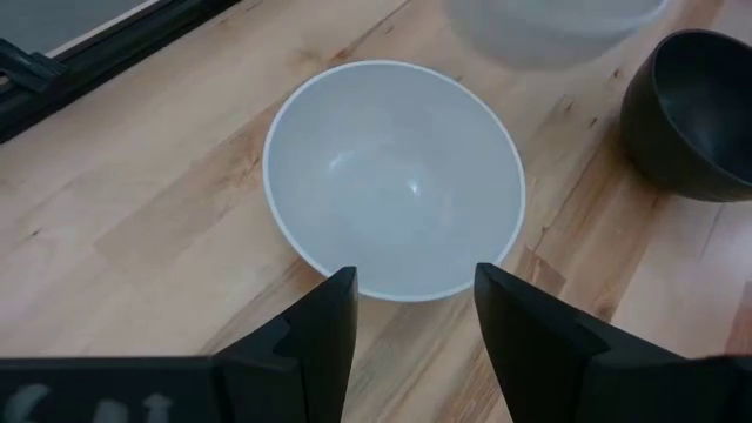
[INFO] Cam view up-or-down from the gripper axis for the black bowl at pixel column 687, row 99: up
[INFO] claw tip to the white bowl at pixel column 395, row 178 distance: 0.180 metres
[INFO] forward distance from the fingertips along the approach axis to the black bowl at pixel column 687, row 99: 0.264 metres
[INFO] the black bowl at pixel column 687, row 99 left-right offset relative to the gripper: right: 0.271 metres
